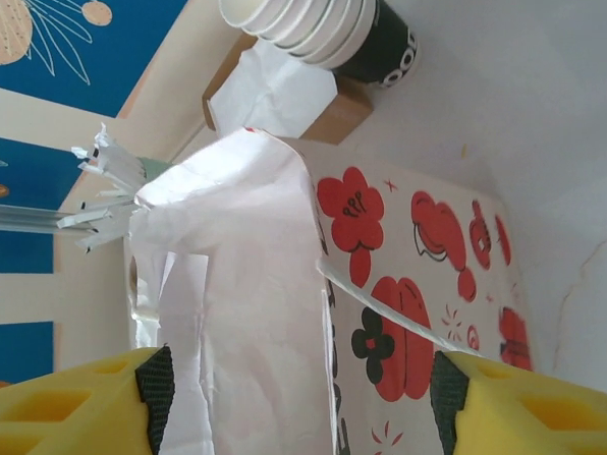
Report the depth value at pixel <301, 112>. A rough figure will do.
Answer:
45 cm
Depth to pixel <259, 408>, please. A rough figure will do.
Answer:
27 cm
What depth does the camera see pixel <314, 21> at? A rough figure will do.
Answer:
30 cm
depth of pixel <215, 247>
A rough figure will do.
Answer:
26 cm
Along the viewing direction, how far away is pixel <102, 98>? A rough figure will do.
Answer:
63 cm
